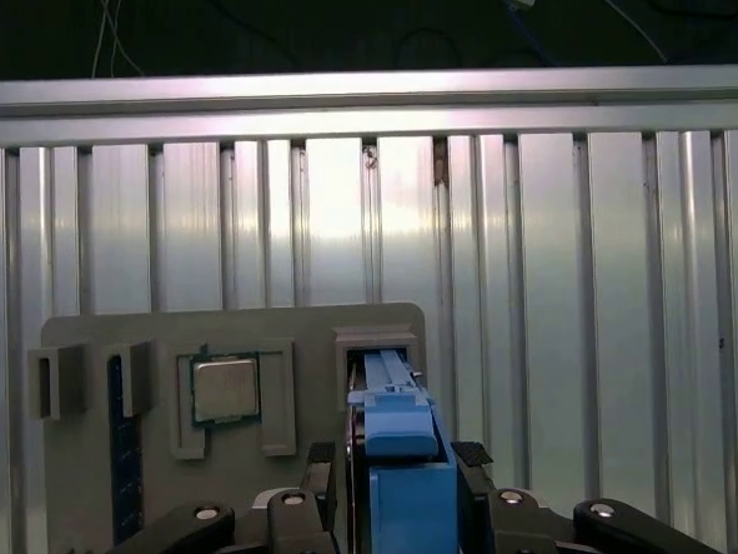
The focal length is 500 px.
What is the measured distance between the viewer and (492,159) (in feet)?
0.923

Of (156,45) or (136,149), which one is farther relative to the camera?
(156,45)

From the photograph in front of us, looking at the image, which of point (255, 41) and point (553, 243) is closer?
point (553, 243)

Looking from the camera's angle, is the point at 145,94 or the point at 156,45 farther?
the point at 156,45

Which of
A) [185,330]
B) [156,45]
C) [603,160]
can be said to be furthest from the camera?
[156,45]

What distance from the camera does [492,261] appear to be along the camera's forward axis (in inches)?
11.05

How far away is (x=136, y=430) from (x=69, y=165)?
5.95 inches

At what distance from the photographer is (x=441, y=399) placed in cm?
27.7

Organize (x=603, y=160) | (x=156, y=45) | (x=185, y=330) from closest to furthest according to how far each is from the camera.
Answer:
(x=185, y=330) → (x=603, y=160) → (x=156, y=45)

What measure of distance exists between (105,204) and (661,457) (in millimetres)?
345

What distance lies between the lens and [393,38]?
110.6 centimetres

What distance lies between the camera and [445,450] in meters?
0.127

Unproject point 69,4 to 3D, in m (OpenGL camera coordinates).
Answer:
(-0.675, 0.614, -1.090)

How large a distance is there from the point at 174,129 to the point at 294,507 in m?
0.234

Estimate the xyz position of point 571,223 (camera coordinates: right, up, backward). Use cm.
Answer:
(11.5, 3.1, -28.2)

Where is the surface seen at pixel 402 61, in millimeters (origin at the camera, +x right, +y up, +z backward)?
(76, 483, -1107)

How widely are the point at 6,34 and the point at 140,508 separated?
1.267 m

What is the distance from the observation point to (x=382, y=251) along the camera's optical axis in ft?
0.912

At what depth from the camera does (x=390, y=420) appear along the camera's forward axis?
124 mm

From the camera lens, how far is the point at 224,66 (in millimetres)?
1093

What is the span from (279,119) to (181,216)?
7.7cm

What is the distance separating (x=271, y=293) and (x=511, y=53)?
1059 millimetres

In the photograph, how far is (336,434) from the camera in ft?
0.869
